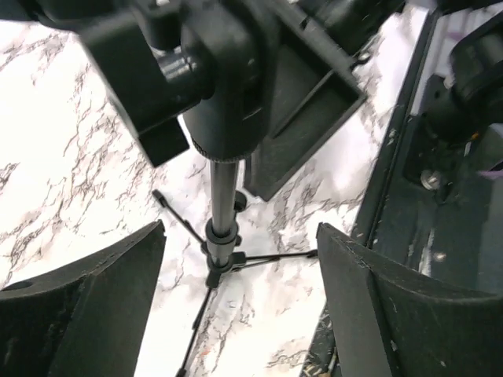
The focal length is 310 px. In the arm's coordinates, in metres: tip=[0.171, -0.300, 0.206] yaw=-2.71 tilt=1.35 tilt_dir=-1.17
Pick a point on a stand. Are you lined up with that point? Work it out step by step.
Stand: at (224, 261)
Spot straight below the gripper: (240, 231)
Gap right in the picture ~ -0.007 m
Gap up in the picture ~ 0.011 m, ignoring height (the point only appears below the landing spot because of the viewpoint)
Picture right, in the arm's axes = (cos(yaw), sin(yaw)) = (cos(-2.71), sin(-2.71)) = (-0.908, -0.418)
Picture up, in the arm's axes = (-sin(yaw), cos(yaw)) = (0.418, -0.908)
Move = gap right * picture right + gap up * picture up = -0.007 * (-0.908, -0.418) + 0.011 * (0.418, -0.908) = (0.011, -0.007) m
Target = tip + move = (0.171, -0.300) + (0.011, -0.007) = (0.182, -0.307) m
Length of the move = sqrt(0.011**2 + (-0.007)**2) = 0.013 m
Lined up (within 0.02 m)? 0.013 < 0.02, so yes
